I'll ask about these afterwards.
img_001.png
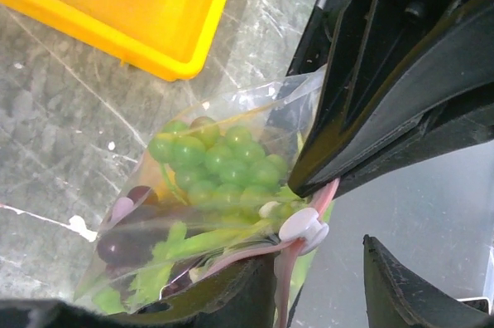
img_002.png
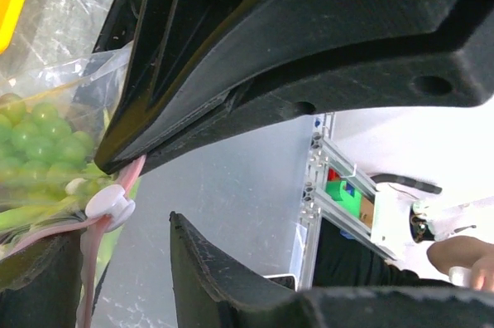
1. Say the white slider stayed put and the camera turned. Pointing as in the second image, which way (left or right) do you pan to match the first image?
Left
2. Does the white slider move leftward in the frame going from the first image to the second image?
Yes
